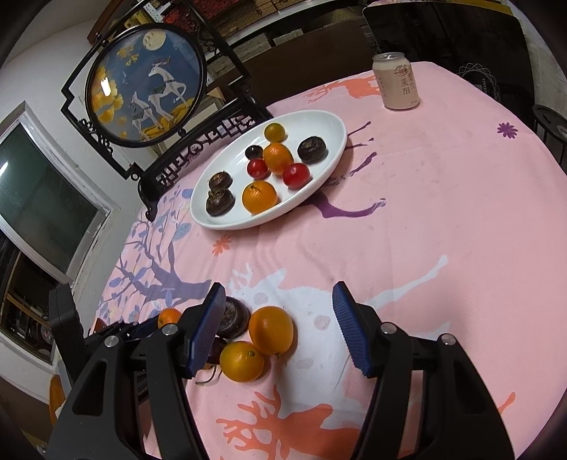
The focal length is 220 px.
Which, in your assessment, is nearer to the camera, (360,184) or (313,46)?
(360,184)

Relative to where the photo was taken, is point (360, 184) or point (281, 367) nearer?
point (281, 367)

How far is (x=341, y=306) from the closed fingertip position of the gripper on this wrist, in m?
0.038

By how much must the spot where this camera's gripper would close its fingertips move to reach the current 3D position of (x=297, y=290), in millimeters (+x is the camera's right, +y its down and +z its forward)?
(13, 17, 60)

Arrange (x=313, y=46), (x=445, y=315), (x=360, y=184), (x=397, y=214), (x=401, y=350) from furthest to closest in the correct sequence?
(x=313, y=46) → (x=360, y=184) → (x=397, y=214) → (x=445, y=315) → (x=401, y=350)

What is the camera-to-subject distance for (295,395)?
13.2 cm

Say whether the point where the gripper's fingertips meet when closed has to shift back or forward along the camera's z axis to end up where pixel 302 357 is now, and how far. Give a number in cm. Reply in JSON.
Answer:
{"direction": "forward", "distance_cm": 2.1}

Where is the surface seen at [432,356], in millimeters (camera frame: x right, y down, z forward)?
(60, 50, 59)

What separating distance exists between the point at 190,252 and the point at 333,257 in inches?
8.41

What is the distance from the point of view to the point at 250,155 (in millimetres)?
342

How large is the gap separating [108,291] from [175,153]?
38.6 cm

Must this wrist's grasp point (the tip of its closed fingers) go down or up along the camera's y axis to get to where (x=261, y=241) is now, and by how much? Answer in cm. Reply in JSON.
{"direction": "up", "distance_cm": 2.5}

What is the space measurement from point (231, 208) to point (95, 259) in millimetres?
1222

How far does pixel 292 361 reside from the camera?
152mm

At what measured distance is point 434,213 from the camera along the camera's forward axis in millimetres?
160

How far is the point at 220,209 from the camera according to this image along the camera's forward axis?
29.5 centimetres

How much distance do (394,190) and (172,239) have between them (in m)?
0.350

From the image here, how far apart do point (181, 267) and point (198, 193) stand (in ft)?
0.411

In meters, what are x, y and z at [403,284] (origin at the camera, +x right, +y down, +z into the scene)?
(0.094, 0.041, 0.145)

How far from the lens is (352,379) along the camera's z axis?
12.2cm

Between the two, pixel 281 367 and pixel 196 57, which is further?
pixel 196 57

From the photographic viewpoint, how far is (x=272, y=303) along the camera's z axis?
19.4cm

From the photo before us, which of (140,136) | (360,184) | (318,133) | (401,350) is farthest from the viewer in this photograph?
(140,136)

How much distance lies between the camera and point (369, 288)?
15.9 cm

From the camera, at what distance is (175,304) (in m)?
0.254

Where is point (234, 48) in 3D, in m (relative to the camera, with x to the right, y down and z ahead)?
(-0.246, -0.978, 0.839)

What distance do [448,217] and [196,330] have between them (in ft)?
0.665
